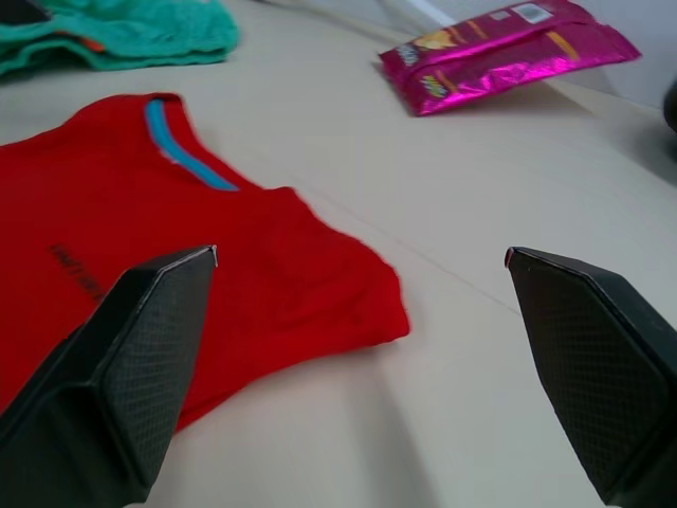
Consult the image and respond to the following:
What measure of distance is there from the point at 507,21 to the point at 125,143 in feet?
1.250

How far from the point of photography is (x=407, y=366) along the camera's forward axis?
0.172 m

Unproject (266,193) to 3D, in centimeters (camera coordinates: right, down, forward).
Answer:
(-4.3, -3.5, 24.8)

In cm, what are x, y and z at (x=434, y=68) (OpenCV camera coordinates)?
(9.5, -18.1, 40.8)

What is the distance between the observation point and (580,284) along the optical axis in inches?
2.78

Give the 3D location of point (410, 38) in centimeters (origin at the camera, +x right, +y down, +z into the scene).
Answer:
(9.3, -27.2, 52.6)

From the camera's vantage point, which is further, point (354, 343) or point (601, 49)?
point (601, 49)

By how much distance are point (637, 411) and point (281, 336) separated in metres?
0.132

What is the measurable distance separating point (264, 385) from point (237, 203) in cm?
11.3

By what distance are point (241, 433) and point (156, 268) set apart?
0.317 ft

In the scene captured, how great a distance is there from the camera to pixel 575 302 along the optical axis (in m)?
0.072

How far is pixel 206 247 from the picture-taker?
0.315 ft

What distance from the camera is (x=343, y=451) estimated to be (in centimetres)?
14.4

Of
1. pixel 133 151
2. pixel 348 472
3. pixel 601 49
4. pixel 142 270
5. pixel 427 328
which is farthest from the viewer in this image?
pixel 601 49

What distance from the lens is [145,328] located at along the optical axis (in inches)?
2.55

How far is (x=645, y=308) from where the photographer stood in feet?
0.210

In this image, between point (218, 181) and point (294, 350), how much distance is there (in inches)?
5.15

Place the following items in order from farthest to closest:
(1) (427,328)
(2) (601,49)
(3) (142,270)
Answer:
(2) (601,49) > (1) (427,328) > (3) (142,270)

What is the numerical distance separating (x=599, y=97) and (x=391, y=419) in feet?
1.576

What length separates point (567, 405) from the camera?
0.250 feet

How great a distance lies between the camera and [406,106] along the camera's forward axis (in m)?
0.433

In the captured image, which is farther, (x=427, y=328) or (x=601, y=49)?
(x=601, y=49)

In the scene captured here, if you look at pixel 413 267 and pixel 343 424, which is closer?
pixel 343 424
